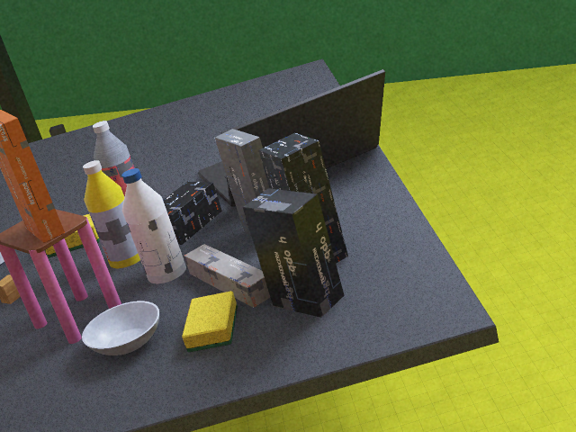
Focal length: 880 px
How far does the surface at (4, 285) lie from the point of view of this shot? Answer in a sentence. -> The surface at (4, 285) has a depth from the camera of 1.56 meters.
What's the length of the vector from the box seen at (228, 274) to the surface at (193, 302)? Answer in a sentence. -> The straight-line distance between the box seen at (228, 274) and the surface at (193, 302) is 0.07 meters.
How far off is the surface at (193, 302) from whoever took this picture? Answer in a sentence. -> The estimated depth of the surface at (193, 302) from the camera is 1.35 meters.
